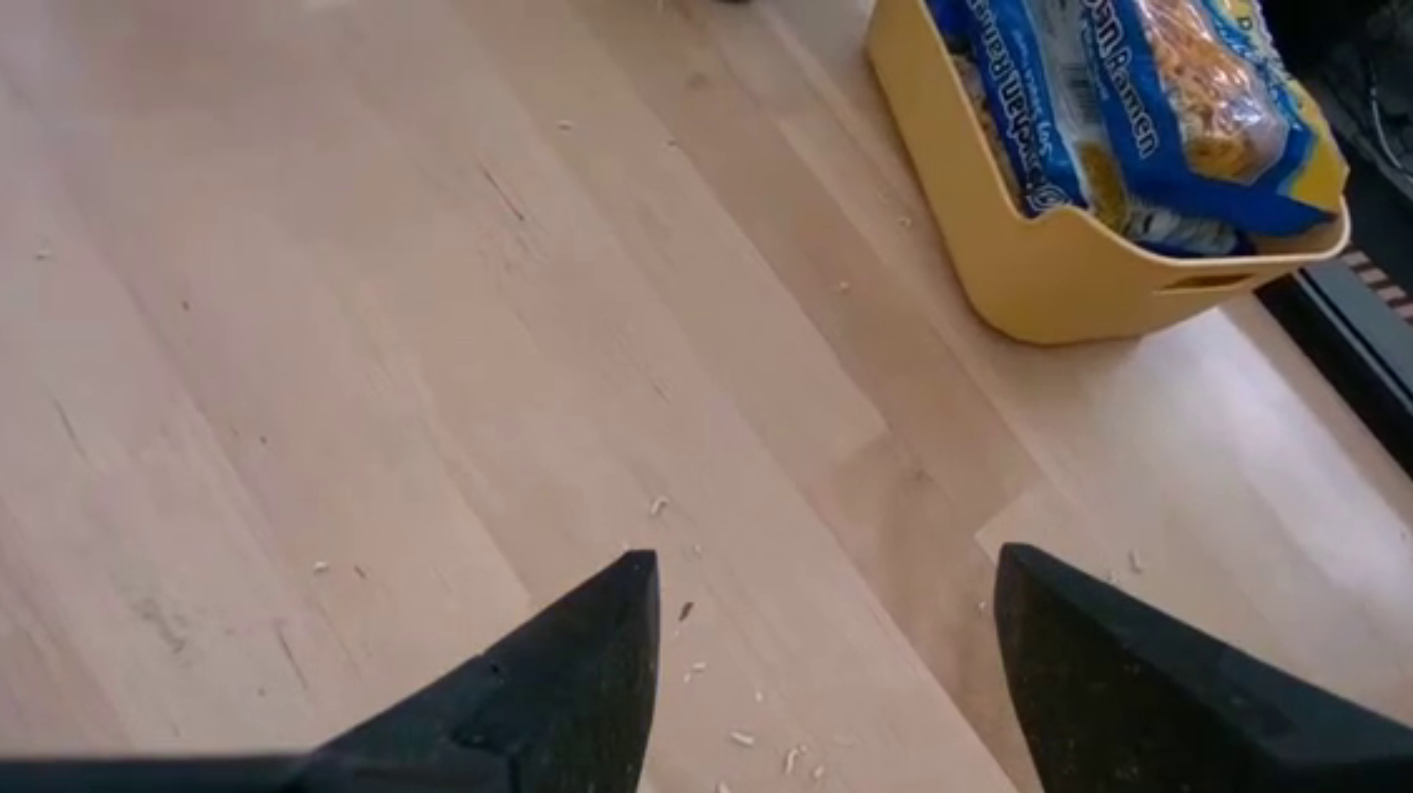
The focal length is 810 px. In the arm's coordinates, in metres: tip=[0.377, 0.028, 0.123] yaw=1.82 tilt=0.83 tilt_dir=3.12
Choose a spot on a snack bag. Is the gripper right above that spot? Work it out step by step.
Snack bag: at (1215, 121)
Going straight down, the gripper lands at: (648, 713)
Error right in the picture ≈ 0.157 m
Error up in the picture ≈ 0.179 m
Picture right, in the arm's axes = (cos(yaw), sin(yaw)) = (cos(1.82), sin(1.82)) = (-0.247, 0.969)
Picture up, in the arm's axes = (-sin(yaw), cos(yaw)) = (-0.969, -0.247)
Move = error right · picture right + error up · picture up = 0.157 · (-0.247, 0.969) + 0.179 · (-0.969, -0.247) = (-0.212, 0.108) m
Target = tip + move = (0.377, 0.028) + (-0.212, 0.108) = (0.165, 0.136) m
Length of the move = √((-0.212)² + 0.108²) = 0.238 m
Lined up (within 0.02 m)? 0.238 ≥ 0.02, so no
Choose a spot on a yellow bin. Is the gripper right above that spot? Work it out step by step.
Yellow bin: at (1065, 284)
Going straight down, the gripper lands at: (648, 713)
Error right in the picture ≈ 0.136 m
Error up in the picture ≈ 0.150 m
Picture right, in the arm's axes = (cos(yaw), sin(yaw)) = (cos(1.82), sin(1.82)) = (-0.247, 0.969)
Picture up, in the arm's axes = (-sin(yaw), cos(yaw)) = (-0.969, -0.247)
Move = error right · picture right + error up · picture up = 0.136 · (-0.247, 0.969) + 0.150 · (-0.969, -0.247) = (-0.179, 0.095) m
Target = tip + move = (0.377, 0.028) + (-0.179, 0.095) = (0.198, 0.123) m
Length of the move = √((-0.179)² + 0.095²) = 0.203 m
Lined up (within 0.02 m)? 0.203 ≥ 0.02, so no
